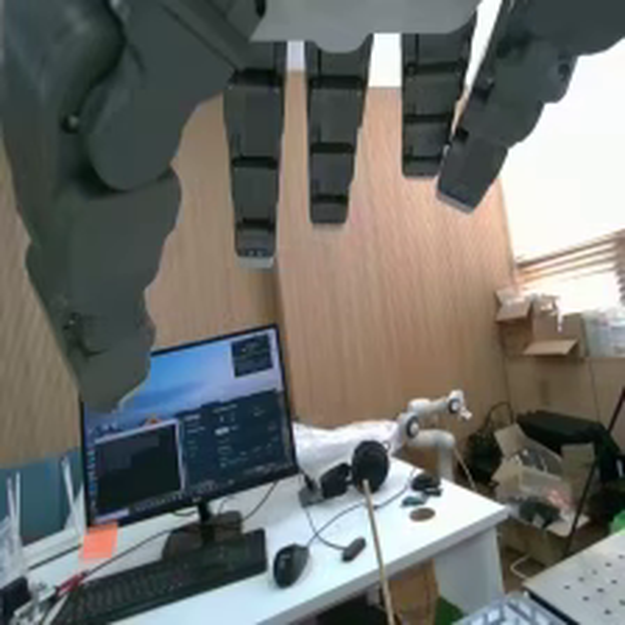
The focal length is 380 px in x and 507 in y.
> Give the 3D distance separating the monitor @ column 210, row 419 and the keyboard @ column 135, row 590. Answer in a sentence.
A string stretched from the monitor @ column 210, row 419 to the keyboard @ column 135, row 590 would measure 33.8 centimetres.
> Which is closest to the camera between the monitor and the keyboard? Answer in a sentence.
Depth-wise, of the monitor and the keyboard, the nearer is the keyboard.
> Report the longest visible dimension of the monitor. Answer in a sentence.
The real-world length of the monitor comes to approximately 53.2 centimetres.
